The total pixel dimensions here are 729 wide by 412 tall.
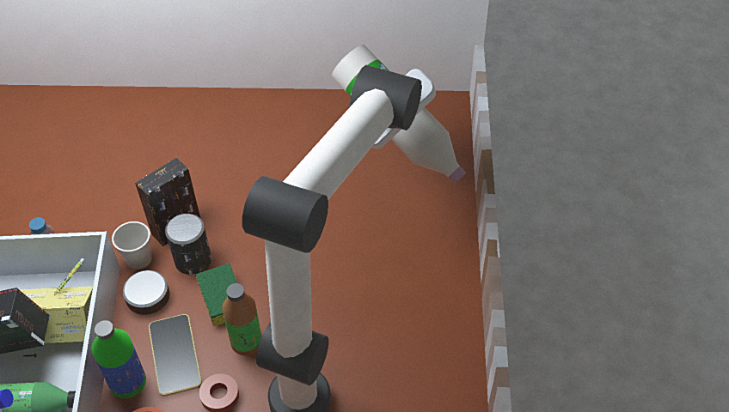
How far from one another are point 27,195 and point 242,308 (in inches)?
25.58

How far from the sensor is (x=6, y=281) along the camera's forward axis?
5.860 ft

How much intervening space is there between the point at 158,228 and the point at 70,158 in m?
0.35

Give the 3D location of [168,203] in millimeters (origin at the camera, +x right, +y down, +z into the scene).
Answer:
(-384, -4, 1769)

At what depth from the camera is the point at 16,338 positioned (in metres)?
1.57

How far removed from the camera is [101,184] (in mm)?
1947

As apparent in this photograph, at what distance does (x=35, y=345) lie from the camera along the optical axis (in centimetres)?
159.4

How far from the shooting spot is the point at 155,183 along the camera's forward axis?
1.73 metres

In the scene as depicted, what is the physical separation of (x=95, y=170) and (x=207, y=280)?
42.7 centimetres

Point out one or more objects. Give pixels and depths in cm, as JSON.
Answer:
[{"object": "cup", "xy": [131, 241], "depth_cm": 181.4}, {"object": "bottle", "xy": [241, 320], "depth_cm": 158.6}]

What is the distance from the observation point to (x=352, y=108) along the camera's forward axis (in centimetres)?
138.2

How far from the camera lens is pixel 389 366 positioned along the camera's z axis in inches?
65.38

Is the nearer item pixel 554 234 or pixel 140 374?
pixel 140 374

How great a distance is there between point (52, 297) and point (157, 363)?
230mm

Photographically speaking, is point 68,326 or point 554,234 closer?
point 68,326

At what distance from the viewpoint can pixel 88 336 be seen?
1571mm

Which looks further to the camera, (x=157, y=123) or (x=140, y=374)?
(x=157, y=123)

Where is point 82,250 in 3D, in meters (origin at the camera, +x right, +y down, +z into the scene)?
(-0.542, 0.085, 1.744)
